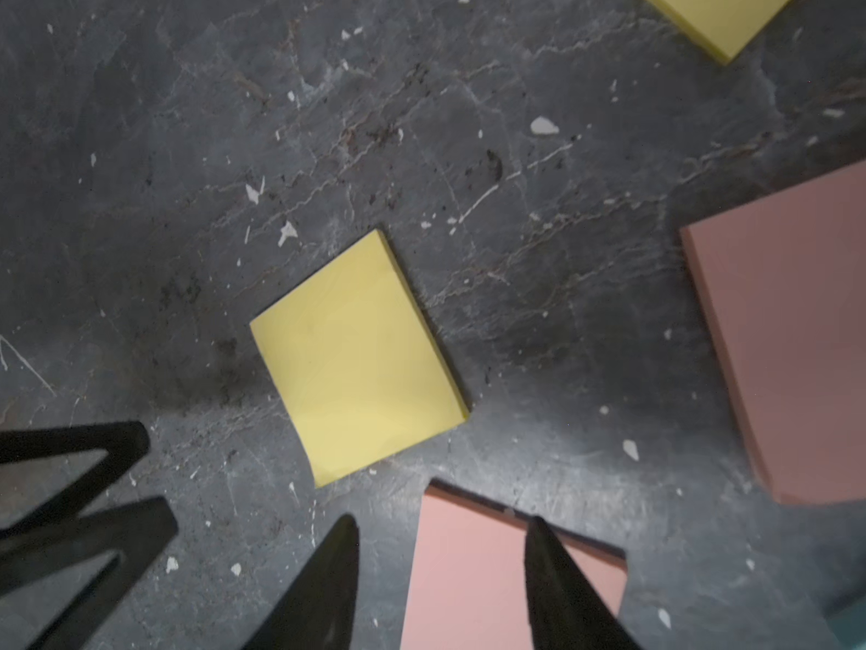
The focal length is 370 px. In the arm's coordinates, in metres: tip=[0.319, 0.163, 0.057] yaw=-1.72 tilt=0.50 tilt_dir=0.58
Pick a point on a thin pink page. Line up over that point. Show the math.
Thin pink page: pixel (466, 600)
Spot straight below the gripper: (493, 449)
Offset right in the picture: about -0.010 m
Offset up in the picture: about -0.062 m
Picture right, in the arm's axes = (cos(yaw), sin(yaw)) = (cos(-1.72), sin(-1.72)) = (-0.149, -0.989)
Picture up, in the arm's axes = (-sin(yaw), cos(yaw)) = (0.989, -0.149)
Move = offset right * picture right + offset up * picture up = -0.010 * (-0.149, -0.989) + (-0.062) * (0.989, -0.149) = (-0.060, 0.019) m
New position = tip + move = (0.319, 0.163) + (-0.060, 0.019) = (0.259, 0.182) m
Distance to move = sqrt((-0.060)^2 + 0.019^2) = 0.063 m
Lined up before the move (within 0.02 m)? 0.063 >= 0.02, so no
